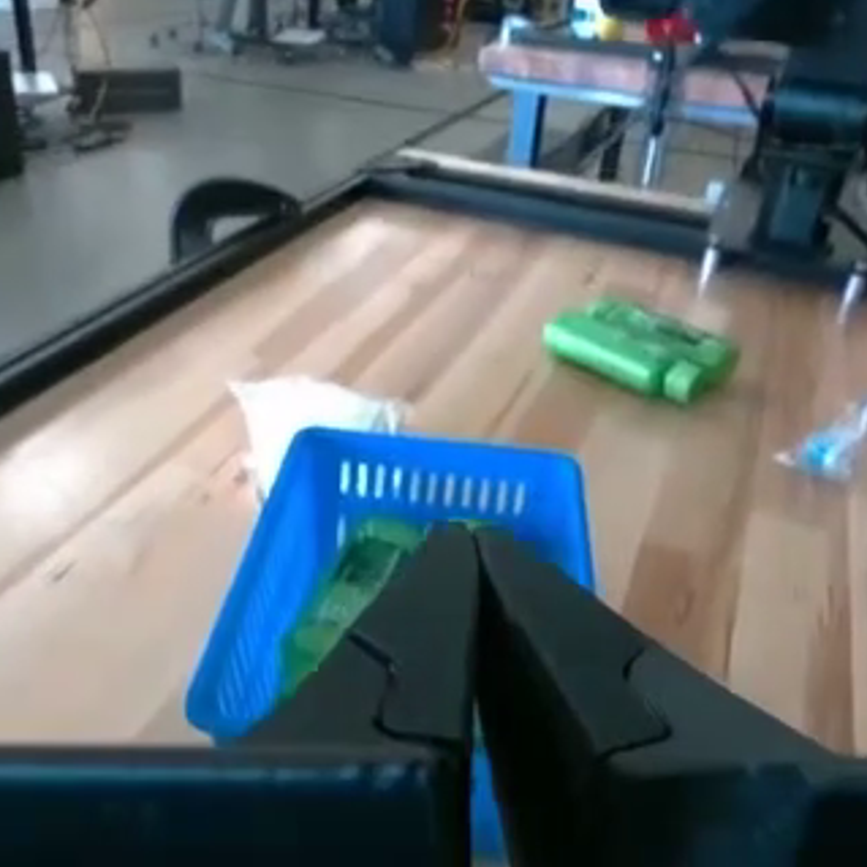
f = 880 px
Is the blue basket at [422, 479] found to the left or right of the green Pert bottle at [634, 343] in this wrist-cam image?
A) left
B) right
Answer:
A
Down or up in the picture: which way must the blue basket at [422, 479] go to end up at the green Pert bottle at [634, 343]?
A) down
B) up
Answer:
B
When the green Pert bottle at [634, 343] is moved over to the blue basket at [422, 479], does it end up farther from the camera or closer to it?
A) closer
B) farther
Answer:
A
